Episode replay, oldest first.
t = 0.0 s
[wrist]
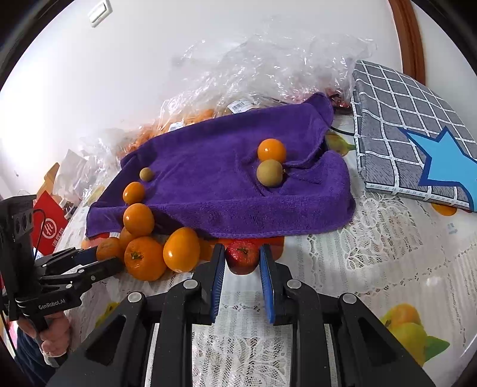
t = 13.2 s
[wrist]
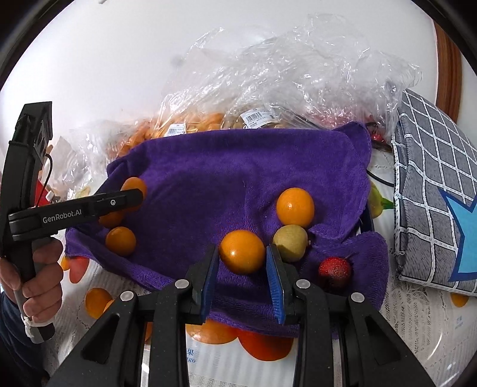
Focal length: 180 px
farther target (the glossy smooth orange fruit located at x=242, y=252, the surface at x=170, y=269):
the surface at x=170, y=269
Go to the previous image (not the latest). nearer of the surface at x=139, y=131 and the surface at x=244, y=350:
the surface at x=244, y=350
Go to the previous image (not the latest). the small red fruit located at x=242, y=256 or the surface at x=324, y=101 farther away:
the surface at x=324, y=101
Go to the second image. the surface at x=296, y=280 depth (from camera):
8.3 cm
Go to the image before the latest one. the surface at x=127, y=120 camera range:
47.4 cm
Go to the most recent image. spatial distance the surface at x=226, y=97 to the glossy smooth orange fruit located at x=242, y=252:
30.0 cm
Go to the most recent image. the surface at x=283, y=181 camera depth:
19.6 cm
